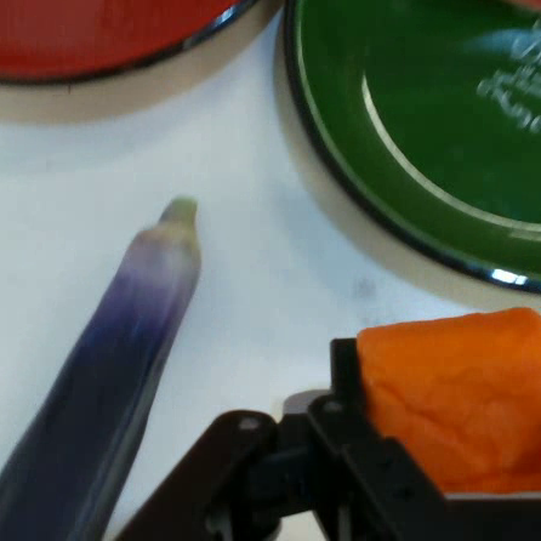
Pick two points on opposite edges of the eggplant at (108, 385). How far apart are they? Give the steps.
Physical span ≈ 3.8 cm
Edge pixels: (64, 361), (150, 408)
Apparent span = sqrt((150 - 64)^2 + (408 - 361)^2) = 98 px
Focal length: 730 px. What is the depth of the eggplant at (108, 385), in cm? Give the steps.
Distance = focal length * physical span / apparent span = 730 * 3.8 / 98 = 28.3 cm
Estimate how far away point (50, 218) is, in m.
0.318
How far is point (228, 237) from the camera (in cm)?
31.2
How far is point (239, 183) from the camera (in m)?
0.318
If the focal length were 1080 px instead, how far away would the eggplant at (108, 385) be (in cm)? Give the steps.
Distance = focal length * physical span / apparent span = 1080 * 3.8 / 98 = 41.9 cm
